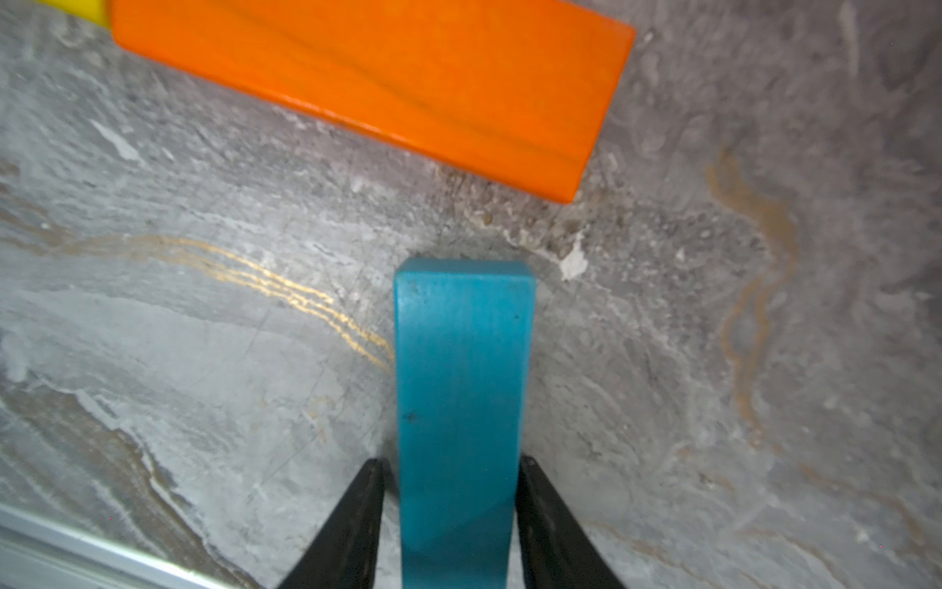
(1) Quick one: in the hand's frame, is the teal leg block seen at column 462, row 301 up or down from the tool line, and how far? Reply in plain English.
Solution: Target offset 56 mm up.
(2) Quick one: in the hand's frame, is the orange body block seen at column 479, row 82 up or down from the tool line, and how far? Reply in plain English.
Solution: Target offset 93 mm up.
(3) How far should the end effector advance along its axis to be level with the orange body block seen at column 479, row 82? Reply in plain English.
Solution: 5 mm forward.
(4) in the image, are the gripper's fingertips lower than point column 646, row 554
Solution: No.
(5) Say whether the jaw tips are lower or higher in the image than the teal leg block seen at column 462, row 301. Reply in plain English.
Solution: The jaw tips are lower in the image.
